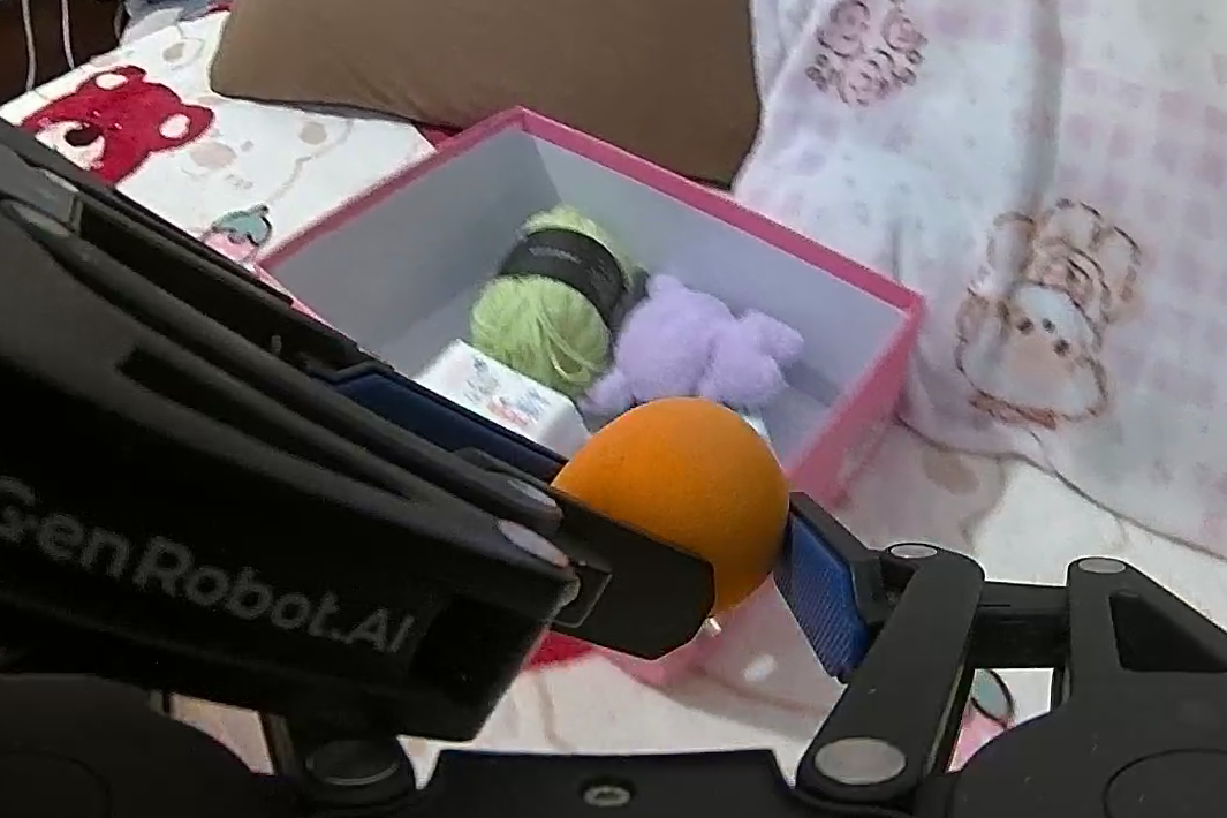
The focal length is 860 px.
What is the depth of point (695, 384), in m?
0.455
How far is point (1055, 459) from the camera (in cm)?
43.2
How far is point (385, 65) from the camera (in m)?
0.703
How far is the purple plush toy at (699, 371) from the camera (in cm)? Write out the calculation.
Physical span: about 9.3 cm
Edge pixels: (617, 339), (770, 400)
Apparent span = sqrt((770 - 617)^2 + (400 - 339)^2) = 165 px
Distance = focal length * physical span / apparent span = 860 * 9.3 / 165 = 48.5 cm
